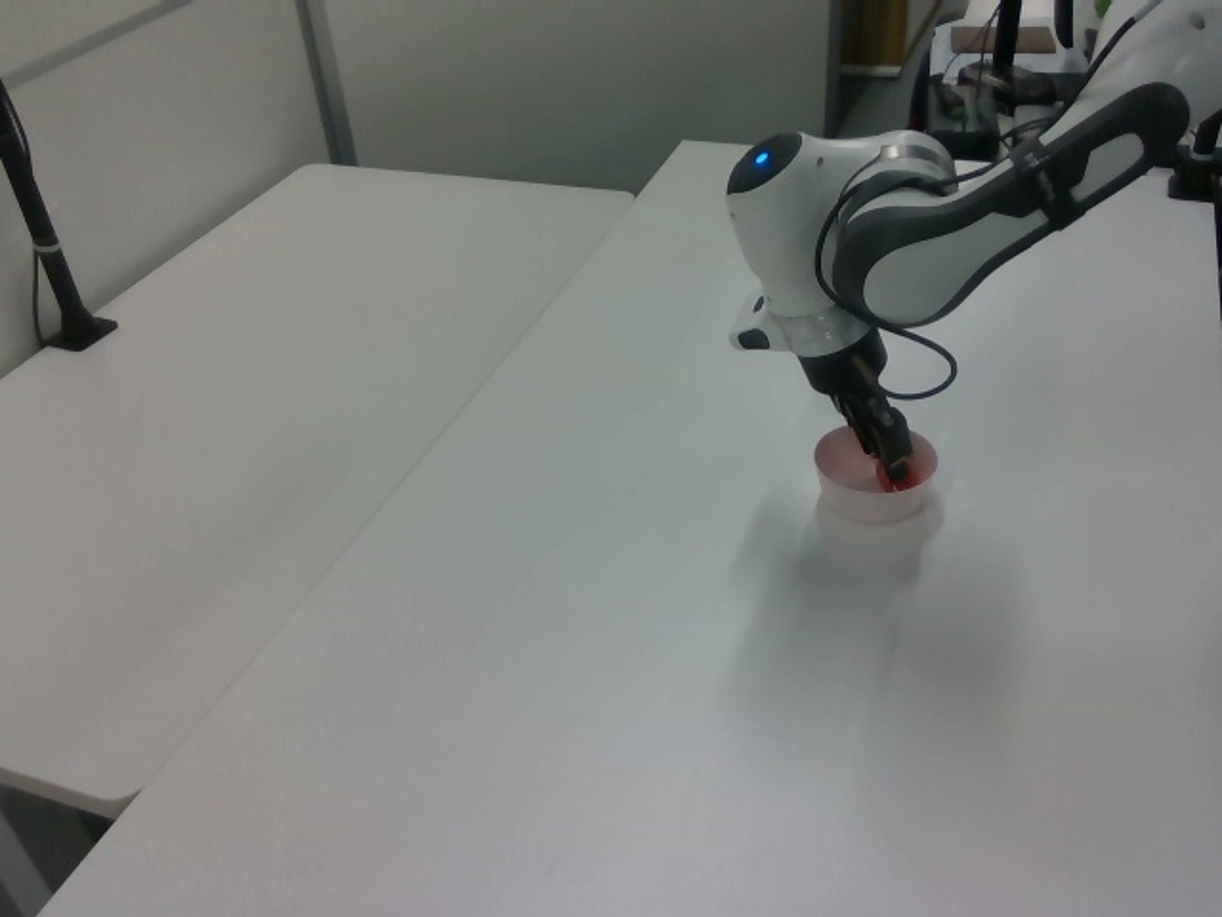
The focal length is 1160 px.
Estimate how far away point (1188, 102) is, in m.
0.783
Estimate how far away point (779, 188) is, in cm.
90.3
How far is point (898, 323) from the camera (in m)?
0.871
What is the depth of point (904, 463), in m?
1.092
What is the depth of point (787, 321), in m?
0.991
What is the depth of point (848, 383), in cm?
102.7
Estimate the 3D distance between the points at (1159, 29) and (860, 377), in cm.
35.9
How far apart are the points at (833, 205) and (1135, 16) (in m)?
0.246
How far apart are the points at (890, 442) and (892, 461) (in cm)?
2.8
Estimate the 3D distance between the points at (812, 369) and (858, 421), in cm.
7.4
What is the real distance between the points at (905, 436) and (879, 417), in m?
0.031
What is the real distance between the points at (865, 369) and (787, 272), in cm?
13.2
